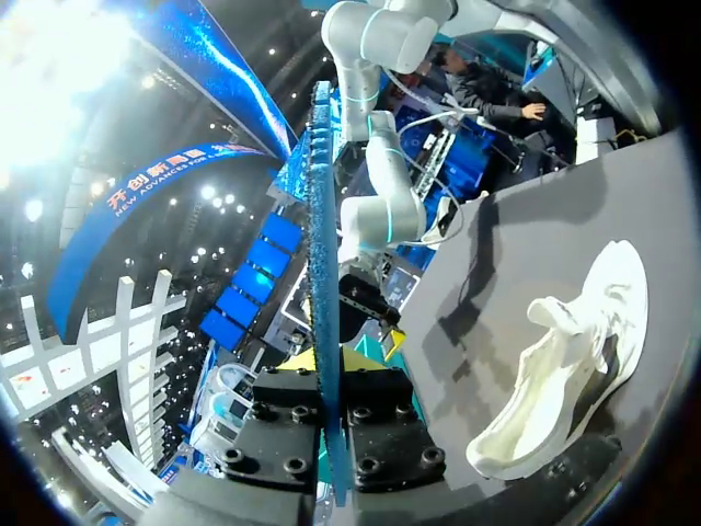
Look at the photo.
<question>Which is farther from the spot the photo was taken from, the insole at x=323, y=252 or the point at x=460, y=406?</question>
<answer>The point at x=460, y=406 is more distant.</answer>
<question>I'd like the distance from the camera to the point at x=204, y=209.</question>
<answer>Maybe 15.6 ft.</answer>
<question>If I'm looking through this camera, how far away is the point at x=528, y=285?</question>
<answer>The camera is 1.0 ft from the point at x=528, y=285.</answer>
